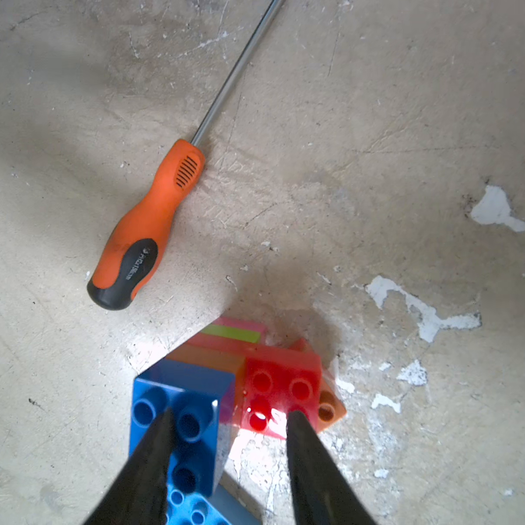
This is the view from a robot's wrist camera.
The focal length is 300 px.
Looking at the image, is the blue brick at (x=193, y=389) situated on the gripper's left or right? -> That's left.
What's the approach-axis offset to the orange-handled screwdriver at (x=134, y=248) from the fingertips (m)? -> The orange-handled screwdriver at (x=134, y=248): 0.095 m.
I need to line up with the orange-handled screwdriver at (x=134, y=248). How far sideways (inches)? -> Looks like 2.2 in to the left.
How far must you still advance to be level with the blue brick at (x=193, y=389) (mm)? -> 6 mm more.
